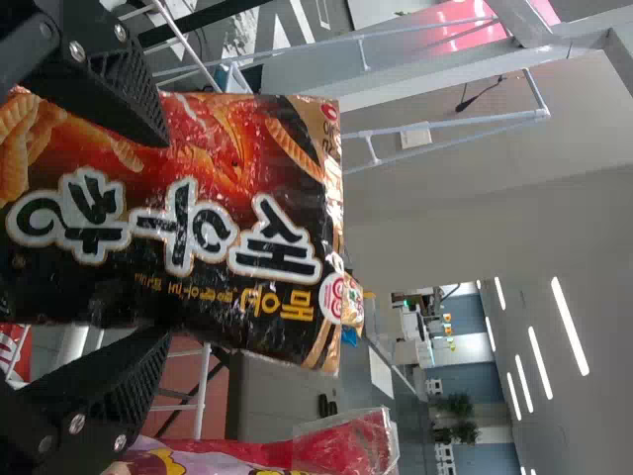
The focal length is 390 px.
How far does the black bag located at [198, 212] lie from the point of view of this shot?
Approx. 16.4 centimeters.

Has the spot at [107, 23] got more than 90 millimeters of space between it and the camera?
Yes.

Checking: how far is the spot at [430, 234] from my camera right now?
Approx. 157.6 centimeters.

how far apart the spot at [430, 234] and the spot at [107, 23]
Approx. 154.6 centimeters.

